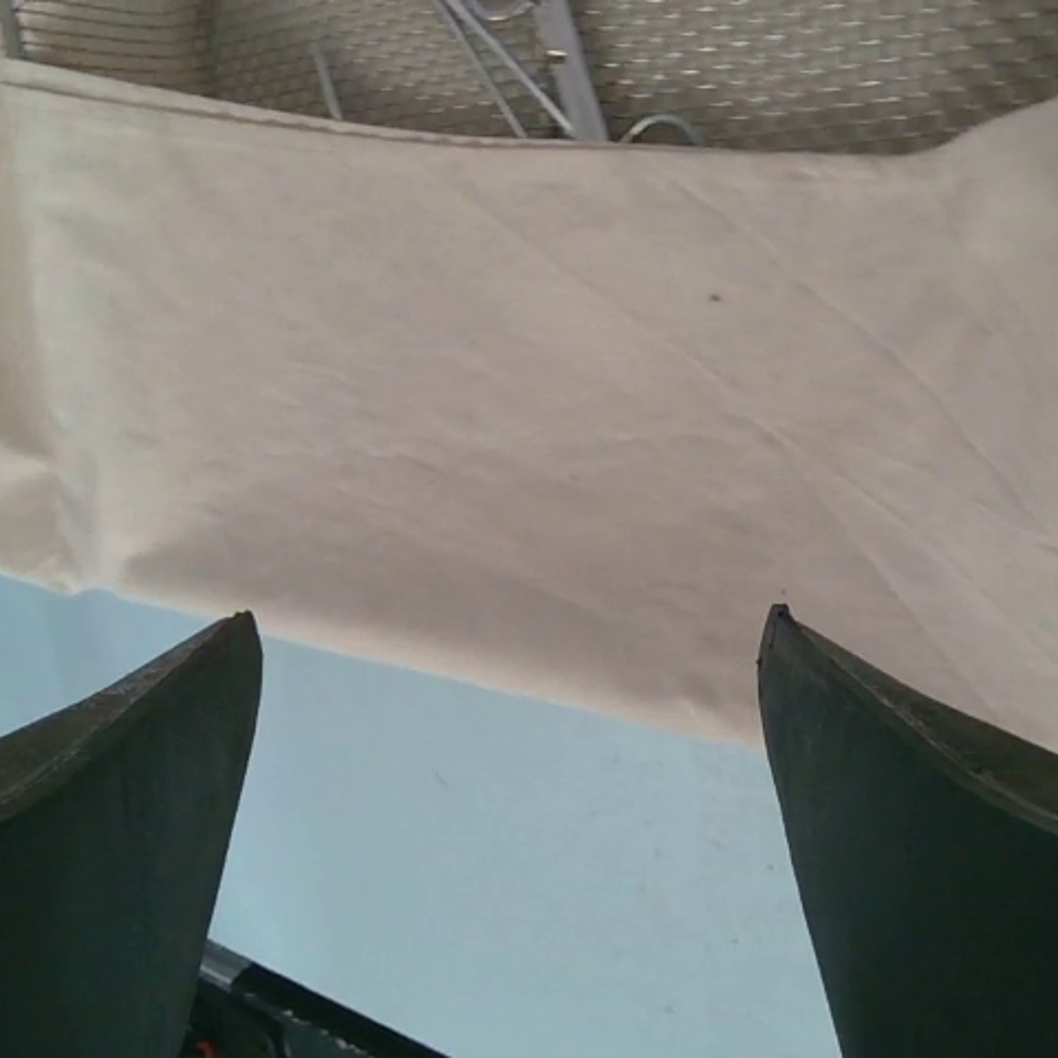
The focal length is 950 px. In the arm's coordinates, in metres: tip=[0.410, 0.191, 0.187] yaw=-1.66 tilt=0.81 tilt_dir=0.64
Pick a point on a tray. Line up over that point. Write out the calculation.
Tray: at (810, 67)
Spot straight below the gripper: (815, 450)
Error right in the picture ~ -0.016 m
Error up in the picture ~ 0.101 m
Picture right, in the arm's axes = (cos(yaw), sin(yaw)) = (cos(-1.66), sin(-1.66)) = (-0.089, -0.996)
Picture up, in the arm's axes = (-sin(yaw), cos(yaw)) = (0.996, -0.089)
Move = error right * picture right + error up * picture up = -0.016 * (-0.089, -0.996) + 0.101 * (0.996, -0.089) = (0.102, 0.007) m
Goal = tip + move = (0.410, 0.191) + (0.102, 0.007) = (0.512, 0.198) m
Length of the move = sqrt(0.102**2 + 0.007**2) = 0.102 m
Lined up already (within 0.02 m)? 0.102 >= 0.02, so no
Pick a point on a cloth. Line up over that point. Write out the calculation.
Cloth: at (567, 375)
Spot straight below the gripper: (815, 450)
Error right in the picture ~ -0.075 m
Error up in the picture ~ 0.015 m
Picture right, in the arm's axes = (cos(yaw), sin(yaw)) = (cos(-1.66), sin(-1.66)) = (-0.089, -0.996)
Picture up, in the arm's axes = (-sin(yaw), cos(yaw)) = (0.996, -0.089)
Move = error right * picture right + error up * picture up = -0.075 * (-0.089, -0.996) + 0.015 * (0.996, -0.089) = (0.022, 0.073) m
Goal = tip + move = (0.410, 0.191) + (0.022, 0.073) = (0.432, 0.264) m
Length of the move = sqrt(0.022**2 + 0.073**2) = 0.076 m
Lined up already (within 0.02 m)? 0.076 >= 0.02, so no
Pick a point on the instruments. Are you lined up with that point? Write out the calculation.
Instruments: at (523, 67)
Spot straight below the gripper: (815, 450)
Error right in the picture ~ -0.108 m
Error up in the picture ~ 0.108 m
Picture right, in the arm's axes = (cos(yaw), sin(yaw)) = (cos(-1.66), sin(-1.66)) = (-0.089, -0.996)
Picture up, in the arm's axes = (-sin(yaw), cos(yaw)) = (0.996, -0.089)
Move = error right * picture right + error up * picture up = -0.108 * (-0.089, -0.996) + 0.108 * (0.996, -0.089) = (0.117, 0.098) m
Goal = tip + move = (0.410, 0.191) + (0.117, 0.098) = (0.527, 0.289) m
Length of the move = sqrt(0.117**2 + 0.098**2) = 0.153 m
Lined up (within 0.02 m)? 0.153 >= 0.02, so no
